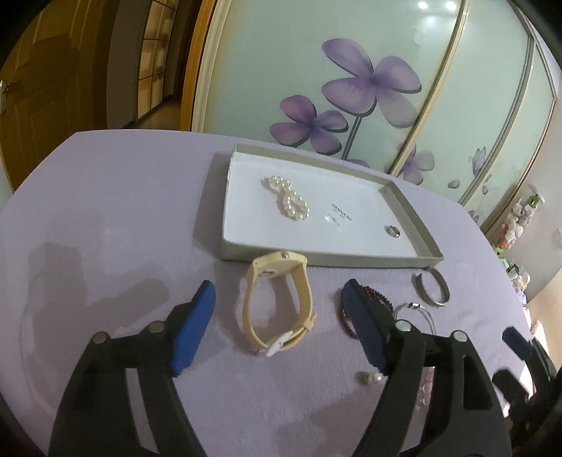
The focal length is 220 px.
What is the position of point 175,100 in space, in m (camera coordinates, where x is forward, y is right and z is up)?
(2.823, -1.750, 2.161)

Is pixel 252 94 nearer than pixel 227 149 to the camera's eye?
No

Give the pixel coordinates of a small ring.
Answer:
[392, 231]

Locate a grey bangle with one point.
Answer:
(432, 287)

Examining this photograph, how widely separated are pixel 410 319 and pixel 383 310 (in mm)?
158

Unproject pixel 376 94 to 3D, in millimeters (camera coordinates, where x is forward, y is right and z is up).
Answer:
(598, 338, 478)

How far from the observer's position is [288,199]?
0.863 ft

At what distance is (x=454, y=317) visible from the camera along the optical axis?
0.670 feet

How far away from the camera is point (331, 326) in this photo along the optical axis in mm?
167

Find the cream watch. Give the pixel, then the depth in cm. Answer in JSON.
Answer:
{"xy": [279, 302], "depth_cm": 17.1}

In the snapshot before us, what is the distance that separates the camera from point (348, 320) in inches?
6.85

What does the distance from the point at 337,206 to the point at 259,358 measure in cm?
22.1

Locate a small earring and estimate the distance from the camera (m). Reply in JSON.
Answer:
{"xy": [369, 378], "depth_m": 0.137}

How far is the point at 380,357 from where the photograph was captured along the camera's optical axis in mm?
65

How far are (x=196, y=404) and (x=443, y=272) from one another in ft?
1.173

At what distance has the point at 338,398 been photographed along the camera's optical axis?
0.122 metres

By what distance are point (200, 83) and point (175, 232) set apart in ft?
1.865

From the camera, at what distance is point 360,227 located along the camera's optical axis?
0.899 ft

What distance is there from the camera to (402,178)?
93.2 centimetres

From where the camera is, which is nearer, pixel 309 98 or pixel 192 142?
pixel 192 142

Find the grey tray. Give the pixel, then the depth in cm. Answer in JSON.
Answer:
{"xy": [408, 209], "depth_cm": 32.2}

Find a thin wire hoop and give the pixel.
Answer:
[415,309]

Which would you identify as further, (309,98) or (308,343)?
(309,98)
